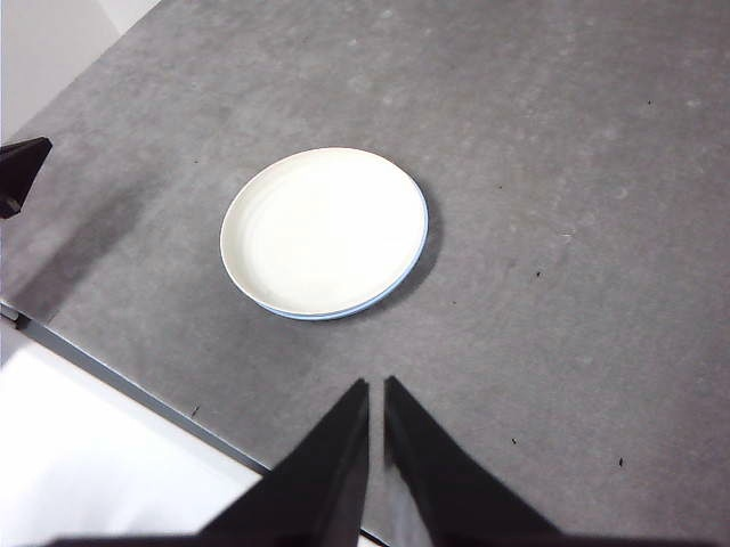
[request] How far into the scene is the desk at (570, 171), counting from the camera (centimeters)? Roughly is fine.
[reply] Approximately 51 cm.
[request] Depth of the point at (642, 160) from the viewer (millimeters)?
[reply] Approximately 500 mm.
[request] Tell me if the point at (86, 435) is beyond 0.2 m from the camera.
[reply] Yes.
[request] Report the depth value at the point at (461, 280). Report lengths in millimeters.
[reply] Approximately 471 mm.
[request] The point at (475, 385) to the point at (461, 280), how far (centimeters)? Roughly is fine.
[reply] Approximately 10 cm.
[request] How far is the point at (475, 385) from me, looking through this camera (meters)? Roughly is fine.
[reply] Approximately 0.42 m.
